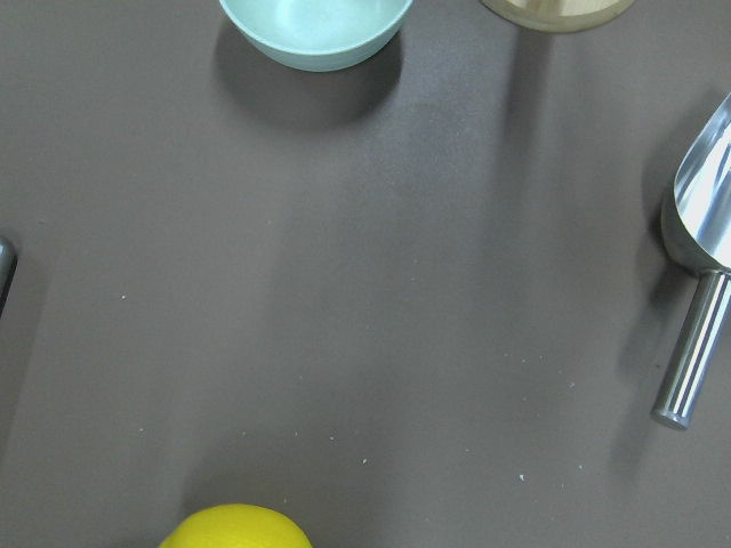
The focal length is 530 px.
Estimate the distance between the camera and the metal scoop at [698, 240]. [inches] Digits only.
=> 11.8
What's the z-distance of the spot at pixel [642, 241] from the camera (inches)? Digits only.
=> 13.9
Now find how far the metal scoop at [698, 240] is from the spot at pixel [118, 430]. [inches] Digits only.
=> 14.4
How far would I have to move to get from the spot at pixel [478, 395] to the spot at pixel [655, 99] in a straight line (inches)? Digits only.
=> 9.6
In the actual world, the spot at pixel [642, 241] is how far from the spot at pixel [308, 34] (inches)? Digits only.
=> 10.8
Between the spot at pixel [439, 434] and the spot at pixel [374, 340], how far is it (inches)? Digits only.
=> 2.8
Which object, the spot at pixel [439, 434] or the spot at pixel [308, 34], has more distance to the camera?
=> spot at pixel [308, 34]
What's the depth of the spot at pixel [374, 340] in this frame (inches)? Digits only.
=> 13.5
